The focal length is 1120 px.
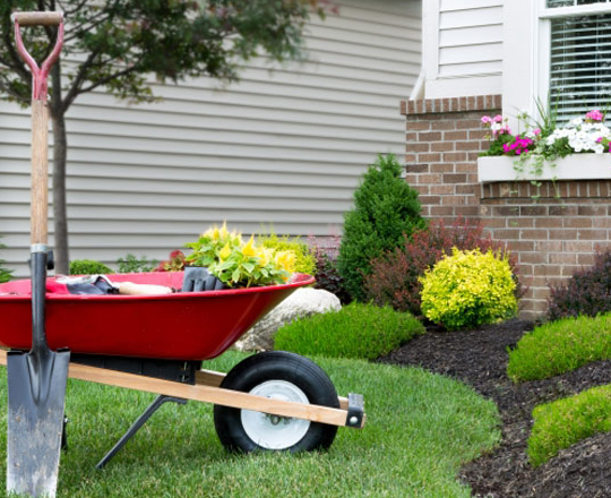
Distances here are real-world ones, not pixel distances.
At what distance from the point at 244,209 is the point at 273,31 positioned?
2.50 meters

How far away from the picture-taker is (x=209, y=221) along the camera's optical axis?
13.2 meters

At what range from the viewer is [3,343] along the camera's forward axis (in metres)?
4.24

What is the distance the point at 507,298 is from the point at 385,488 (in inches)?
165

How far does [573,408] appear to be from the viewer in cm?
467

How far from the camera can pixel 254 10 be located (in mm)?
11236

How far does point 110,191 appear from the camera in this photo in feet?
40.8

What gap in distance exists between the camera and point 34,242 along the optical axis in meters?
4.09

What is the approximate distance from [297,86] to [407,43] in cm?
181

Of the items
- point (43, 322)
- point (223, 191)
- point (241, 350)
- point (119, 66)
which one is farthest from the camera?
point (223, 191)

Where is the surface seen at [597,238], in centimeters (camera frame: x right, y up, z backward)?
(222, 8, -839)

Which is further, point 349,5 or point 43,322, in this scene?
point 349,5

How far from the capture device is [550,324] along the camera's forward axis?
272 inches

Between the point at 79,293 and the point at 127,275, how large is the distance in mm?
526

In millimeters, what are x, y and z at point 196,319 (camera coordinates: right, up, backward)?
(-410, -267, -4254)

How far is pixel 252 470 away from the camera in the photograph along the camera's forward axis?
13.8 ft

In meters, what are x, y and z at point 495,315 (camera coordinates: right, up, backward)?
(1.35, -0.47, -7.93)

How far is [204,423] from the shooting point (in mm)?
5329

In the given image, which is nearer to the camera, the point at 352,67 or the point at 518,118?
the point at 518,118

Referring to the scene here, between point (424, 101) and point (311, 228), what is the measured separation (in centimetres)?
468

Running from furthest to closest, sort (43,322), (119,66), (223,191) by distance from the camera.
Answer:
(223,191) > (119,66) > (43,322)

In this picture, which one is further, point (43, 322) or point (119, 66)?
point (119, 66)

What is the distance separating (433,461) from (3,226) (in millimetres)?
7983
